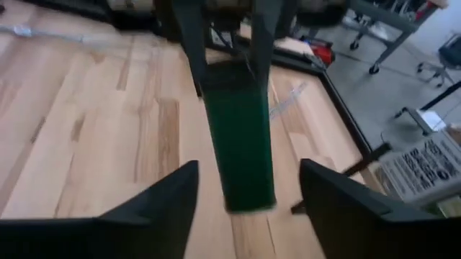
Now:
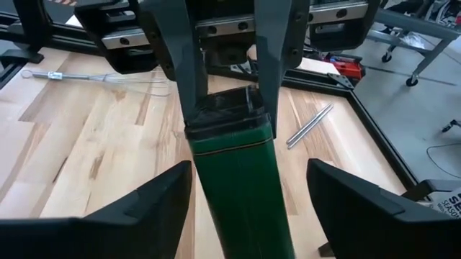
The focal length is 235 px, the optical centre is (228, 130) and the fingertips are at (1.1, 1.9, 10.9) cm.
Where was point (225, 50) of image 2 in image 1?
[221, 21]
